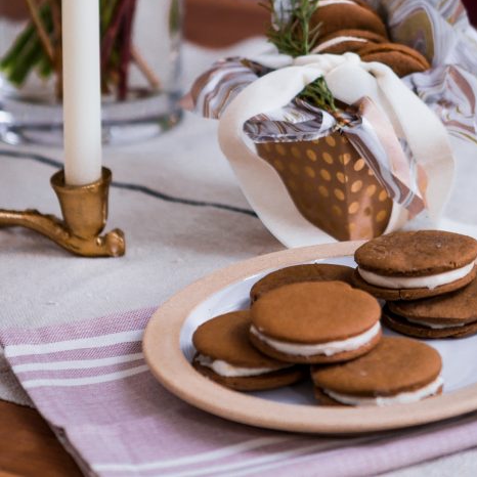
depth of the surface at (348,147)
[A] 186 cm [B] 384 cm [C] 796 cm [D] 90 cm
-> [D]
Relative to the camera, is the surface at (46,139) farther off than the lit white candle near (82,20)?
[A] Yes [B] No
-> [A]
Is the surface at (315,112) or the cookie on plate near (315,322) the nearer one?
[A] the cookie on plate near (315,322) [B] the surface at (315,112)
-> [A]
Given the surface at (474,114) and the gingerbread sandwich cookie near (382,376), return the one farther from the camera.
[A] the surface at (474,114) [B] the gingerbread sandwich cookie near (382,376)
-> [A]
